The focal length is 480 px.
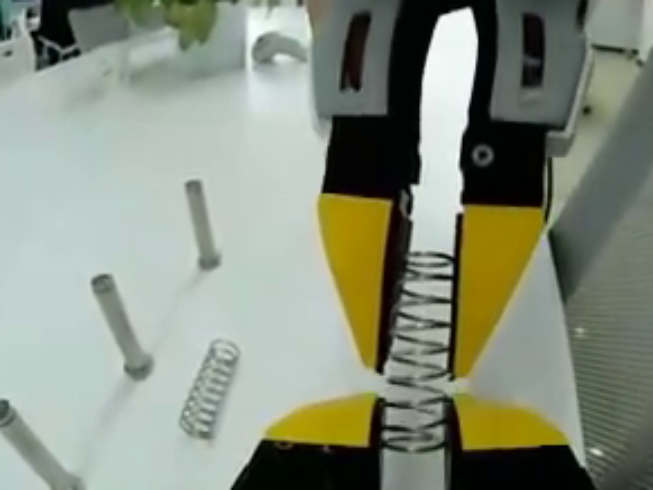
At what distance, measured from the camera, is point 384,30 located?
0.412ft

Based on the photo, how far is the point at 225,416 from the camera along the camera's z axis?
0.682ft

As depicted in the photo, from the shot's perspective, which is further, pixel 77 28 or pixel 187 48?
pixel 77 28

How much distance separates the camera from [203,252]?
0.992ft

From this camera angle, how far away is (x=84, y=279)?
30.3 centimetres

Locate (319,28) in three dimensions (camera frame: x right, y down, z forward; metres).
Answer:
(-0.004, -0.065, 0.133)

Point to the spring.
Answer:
(418,347)

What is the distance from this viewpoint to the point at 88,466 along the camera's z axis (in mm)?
181

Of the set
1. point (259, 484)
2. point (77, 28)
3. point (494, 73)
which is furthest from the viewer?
point (77, 28)

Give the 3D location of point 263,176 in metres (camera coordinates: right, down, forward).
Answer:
(-0.058, -0.060, 0.424)

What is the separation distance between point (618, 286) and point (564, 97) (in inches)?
7.95

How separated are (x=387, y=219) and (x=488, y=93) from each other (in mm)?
44

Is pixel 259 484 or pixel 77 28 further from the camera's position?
pixel 77 28

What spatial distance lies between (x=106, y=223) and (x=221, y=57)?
54.2cm

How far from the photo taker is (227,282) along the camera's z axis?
294 mm

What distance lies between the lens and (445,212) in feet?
1.143

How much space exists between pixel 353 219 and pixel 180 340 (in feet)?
0.545

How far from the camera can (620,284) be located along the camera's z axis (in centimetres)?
25.6
